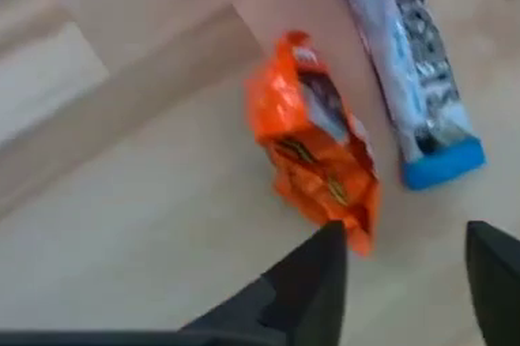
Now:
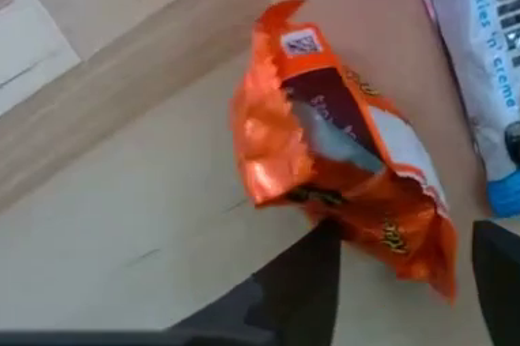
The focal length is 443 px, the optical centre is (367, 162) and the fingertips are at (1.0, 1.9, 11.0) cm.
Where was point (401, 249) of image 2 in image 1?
[345, 201]
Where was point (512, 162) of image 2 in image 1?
[420, 151]
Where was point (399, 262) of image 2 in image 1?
[339, 211]
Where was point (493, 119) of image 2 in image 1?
[408, 122]
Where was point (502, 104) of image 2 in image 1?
[414, 111]
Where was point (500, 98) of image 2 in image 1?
[412, 108]
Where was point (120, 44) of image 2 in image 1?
[140, 63]
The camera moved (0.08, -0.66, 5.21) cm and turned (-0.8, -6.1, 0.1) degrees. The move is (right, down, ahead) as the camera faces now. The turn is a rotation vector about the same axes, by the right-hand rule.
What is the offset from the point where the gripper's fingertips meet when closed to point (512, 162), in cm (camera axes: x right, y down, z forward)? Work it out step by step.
In image 1: (420, 151)
Lens distortion: small
With the camera's turn undone = (420, 151) rotated by (0.8, 6.1, -0.1) degrees = (469, 144)
Disparity in x = 469 − 512 = -43 px
Pixels from centre = 469 − 367 = 102 px
Depth = (focal length × move right − pixels from centre × move ahead) ÷ disparity = (443 × 0.08 − 102 × 5.21) ÷ (-43) = (35.44 − 531.42) ÷ (-43) = -495.98 ÷ (-43) = 11.5 cm
Right of the camera = (x − centre x) × depth ÷ focal length = (512 − 367) × 11.5 ÷ 443 = 3.8 cm
Down from the camera = (y − centre y) × depth ÷ focal length = (162 − 162) × 11.5 ÷ 443 = 0.0 cm
Offset = (right, down, depth) − fingertips = (3.8, 0.0, 11.5) − (1.0, 1.9, 11.0) = (2.8, -1.9, 0.5) cm
Between the fingers? maybe
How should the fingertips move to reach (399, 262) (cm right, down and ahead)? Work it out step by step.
In image 1: (339, 211)
Lens distortion: small
With the camera's turn undone = (339, 211) rotated by (0.8, 6.1, -0.1) degrees = (386, 205)
Disparity in y = 205 − 262 = -57 px
Pixels from centre = 205 − 162 = 43 px
Depth = (focal length × move down − pixels from centre × move ahead) ÷ disparity = (443 × (-0.66) − 43 × 5.21) ÷ (-57) = (-292.38 − 224.03) ÷ (-57) = -516.41 ÷ (-57) = 9.1 cm
Right of the camera = (x − centre x) × depth ÷ focal length = (399 − 367) × 9.1 ÷ 443 = 0.7 cm
Down from the camera = (y − centre y) × depth ÷ focal length = (262 − 162) × 9.1 ÷ 443 = 2.1 cm
Offset = (right, down, depth) − fingertips = (0.7, 2.1, 9.1) − (1.0, 1.9, 11.0) = (-0.3, 0.2, -1.9) cm
Between the fingers? yes
